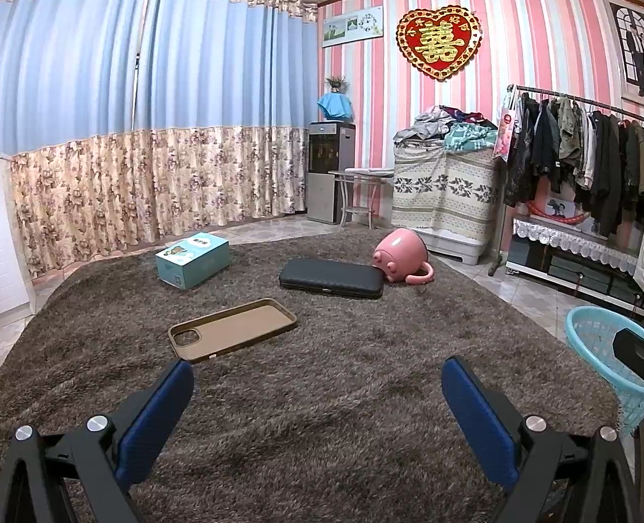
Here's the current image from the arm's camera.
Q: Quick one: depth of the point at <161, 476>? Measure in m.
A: 0.15 metres
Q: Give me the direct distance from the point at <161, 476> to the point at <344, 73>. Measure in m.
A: 3.42 metres
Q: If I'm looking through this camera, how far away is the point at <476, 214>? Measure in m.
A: 1.91 metres
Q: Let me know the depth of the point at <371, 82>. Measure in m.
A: 2.62 metres
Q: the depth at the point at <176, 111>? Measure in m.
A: 2.05 metres
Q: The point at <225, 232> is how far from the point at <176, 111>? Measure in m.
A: 1.17 metres
